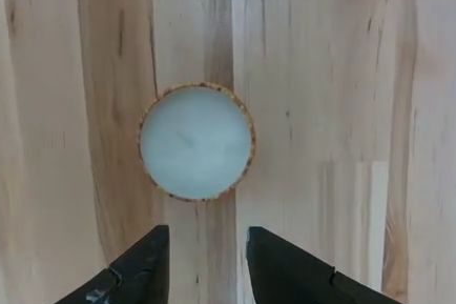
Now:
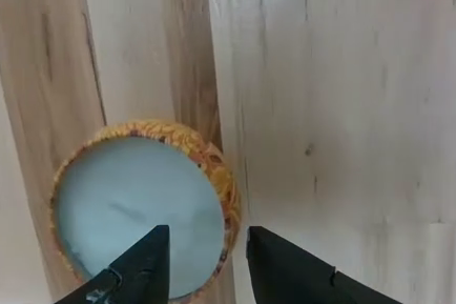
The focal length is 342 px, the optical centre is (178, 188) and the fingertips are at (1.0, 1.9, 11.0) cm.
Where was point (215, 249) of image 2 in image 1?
[239, 167]
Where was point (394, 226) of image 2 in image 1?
[336, 163]
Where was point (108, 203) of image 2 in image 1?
[175, 132]
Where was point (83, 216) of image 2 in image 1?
[156, 145]
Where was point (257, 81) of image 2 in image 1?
[259, 66]
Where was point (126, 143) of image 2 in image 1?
[196, 91]
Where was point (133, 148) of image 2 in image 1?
[199, 96]
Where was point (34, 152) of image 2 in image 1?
[99, 106]
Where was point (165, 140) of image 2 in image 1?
[221, 89]
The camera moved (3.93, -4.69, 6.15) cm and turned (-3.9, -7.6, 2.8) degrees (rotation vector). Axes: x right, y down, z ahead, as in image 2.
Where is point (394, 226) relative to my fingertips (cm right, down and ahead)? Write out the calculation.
In image 1: (336, 163)
Lens distortion: small
With the camera's turn undone = (336, 163) rotated by (3.9, 7.6, -2.8) degrees = (395, 127)
Parallax in y = 127 - 226 = -99 px
Pixels from centre = 127 - 188 = -61 px
Depth = (focal length × move down - pixels from centre × move ahead) / parallax = (342 × (-4.69) - (-61) × 6.15) / (-99) = (-1603.98 - (-375.15)) / (-99) = -1228.83 / (-99) = 12.4 cm
Right of the camera = (x - centre x) × depth / focal length = (394 - 178) × 12.4 / 342 = 7.8 cm
Down from the camera = (y - centre y) × depth / focal length = (226 - 188) × 12.4 / 342 = 1.4 cm
From the fingertips = (right, down, depth) - fingertips = (7.8, 1.4, 12.4) - (1.0, 1.9, 11.0) = (6.8, -0.5, 1.4) cm
Would closing now pinch that exact spot? no
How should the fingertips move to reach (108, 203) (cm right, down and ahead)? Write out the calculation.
In image 1: (175, 132)
Lens distortion: small
With the camera's turn undone = (175, 132) rotated by (3.9, 7.6, -2.8) degrees = (217, 106)
Parallax in x = 217 - 108 = 109 px
Pixels from centre = 217 - 178 = 39 px
Depth = (focal length × move right - pixels from centre × move ahead) / parallax = (342 × 3.93 - 39 × 6.15) / 109 = (1344.06 - 239.85) / 109 = 1104.21 / 109 = 10.1 cm
Right of the camera = (x - centre x) × depth / focal length = (108 - 178) × 10.1 / 342 = -2.1 cm
Down from the camera = (y - centre y) × depth / focal length = (203 - 188) × 10.1 / 342 = 0.4 cm
From the fingertips = (right, down, depth) - fingertips = (-2.1, 0.4, 10.1) - (1.0, 1.9, 11.0) = (-3.1, -1.5, -0.9) cm
Would closing now pinch that exact spot? maybe
